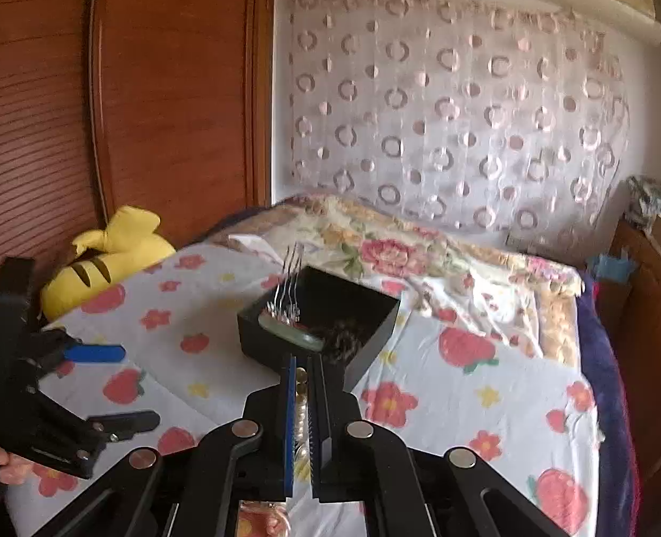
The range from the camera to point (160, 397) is 27.7 centimeters.
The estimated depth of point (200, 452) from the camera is 6.5 centimeters.
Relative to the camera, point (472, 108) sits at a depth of 167.7 centimeters.
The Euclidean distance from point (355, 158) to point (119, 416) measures 217.3 centimeters.
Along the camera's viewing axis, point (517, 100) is 152.1 centimeters out.
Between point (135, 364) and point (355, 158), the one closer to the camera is point (135, 364).
